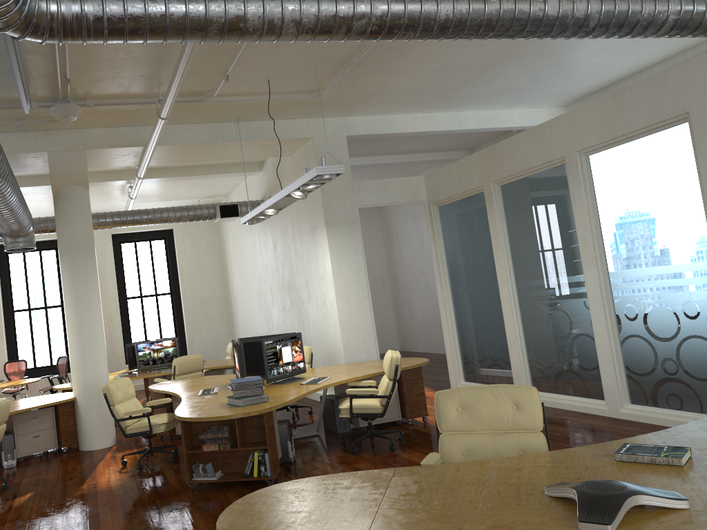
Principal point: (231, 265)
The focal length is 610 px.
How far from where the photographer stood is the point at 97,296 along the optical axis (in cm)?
873

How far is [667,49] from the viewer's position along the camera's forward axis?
827 cm

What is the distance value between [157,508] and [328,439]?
261cm

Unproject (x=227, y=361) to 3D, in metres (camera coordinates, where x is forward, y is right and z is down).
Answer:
(11.45, -0.07, 1.80)

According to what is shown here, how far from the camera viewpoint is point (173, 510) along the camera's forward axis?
536cm

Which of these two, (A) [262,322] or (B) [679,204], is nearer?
(B) [679,204]

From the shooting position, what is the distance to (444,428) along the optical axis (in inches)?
149

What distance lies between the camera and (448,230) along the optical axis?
30.8 feet

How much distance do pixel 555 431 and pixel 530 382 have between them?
1.67 meters

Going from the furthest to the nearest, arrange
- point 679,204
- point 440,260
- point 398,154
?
point 398,154 → point 440,260 → point 679,204

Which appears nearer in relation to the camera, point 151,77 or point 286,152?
point 151,77

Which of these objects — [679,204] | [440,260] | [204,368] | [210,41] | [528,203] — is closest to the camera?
[210,41]

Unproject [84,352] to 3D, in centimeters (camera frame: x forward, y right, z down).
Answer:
(852, -204, 122)

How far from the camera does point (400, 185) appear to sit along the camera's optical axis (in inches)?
379

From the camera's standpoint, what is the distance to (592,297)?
6797 mm

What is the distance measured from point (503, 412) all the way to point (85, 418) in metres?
6.16

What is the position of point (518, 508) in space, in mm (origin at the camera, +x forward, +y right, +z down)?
(2461, 1154, 978)

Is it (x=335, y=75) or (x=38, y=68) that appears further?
(x=335, y=75)

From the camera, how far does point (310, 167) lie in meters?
9.60

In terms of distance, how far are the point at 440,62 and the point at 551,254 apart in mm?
2743

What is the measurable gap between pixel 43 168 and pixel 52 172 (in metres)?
0.80

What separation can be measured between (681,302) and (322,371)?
3.90m

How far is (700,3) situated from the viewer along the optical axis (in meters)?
4.65
